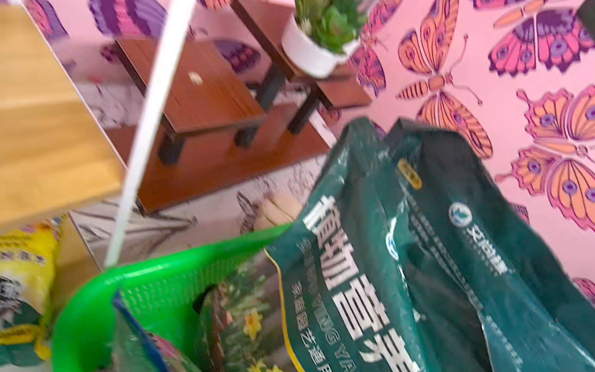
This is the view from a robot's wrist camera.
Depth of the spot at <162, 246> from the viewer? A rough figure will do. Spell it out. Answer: Forty-five centimetres
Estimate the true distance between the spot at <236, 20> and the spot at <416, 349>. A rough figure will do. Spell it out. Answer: Sixty-four centimetres
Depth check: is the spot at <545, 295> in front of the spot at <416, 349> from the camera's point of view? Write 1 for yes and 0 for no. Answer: 0
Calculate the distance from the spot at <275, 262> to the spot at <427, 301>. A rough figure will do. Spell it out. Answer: Twelve centimetres
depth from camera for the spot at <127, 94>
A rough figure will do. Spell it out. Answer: Fifty-eight centimetres
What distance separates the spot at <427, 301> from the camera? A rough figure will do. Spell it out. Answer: Twenty-four centimetres
